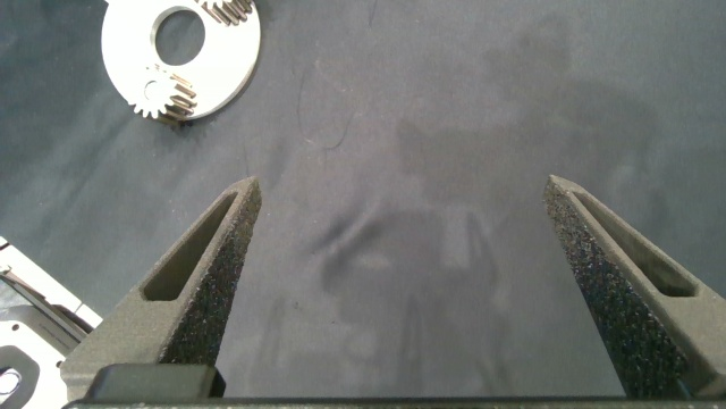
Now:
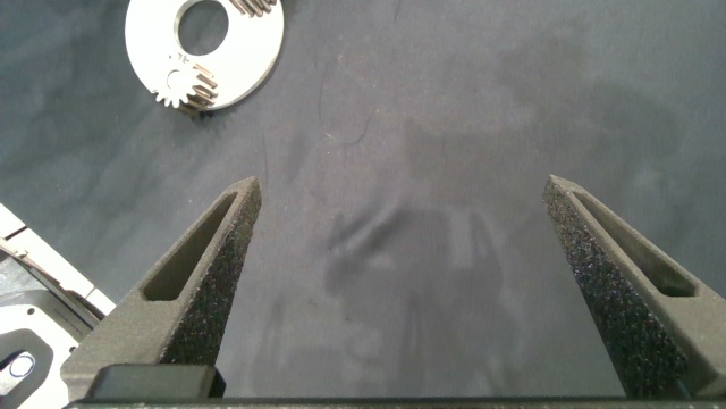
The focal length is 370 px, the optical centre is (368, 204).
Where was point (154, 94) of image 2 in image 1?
[132, 106]
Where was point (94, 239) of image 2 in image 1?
[78, 252]
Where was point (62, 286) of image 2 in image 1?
[48, 301]
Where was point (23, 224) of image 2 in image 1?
[5, 241]
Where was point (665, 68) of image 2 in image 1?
[633, 65]
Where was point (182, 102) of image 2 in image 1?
[160, 113]
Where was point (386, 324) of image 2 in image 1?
[371, 325]
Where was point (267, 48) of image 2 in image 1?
[244, 56]
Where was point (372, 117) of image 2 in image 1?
[351, 121]
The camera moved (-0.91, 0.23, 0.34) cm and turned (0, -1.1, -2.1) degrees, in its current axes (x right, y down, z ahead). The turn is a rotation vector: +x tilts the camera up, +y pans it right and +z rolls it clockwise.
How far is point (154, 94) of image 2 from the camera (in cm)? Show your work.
Match in image 1: (132, 106)
Lens distortion: small
Corrected for the turn = (132, 106) rotated by (0, 1.1, 2.1) degrees = (146, 99)
Shift in x = 146 − 154 = -8 px, too small to triangulate
Depth by eye ≈ 31.7 cm
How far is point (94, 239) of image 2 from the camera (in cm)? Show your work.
Match in image 1: (78, 252)
Lens distortion: small
Corrected for the turn = (78, 252) rotated by (0, 1.1, 2.1) degrees = (88, 241)
Shift in x = 88 − 94 = -6 px, too small to triangulate
Depth by eye ≈ 32.3 cm
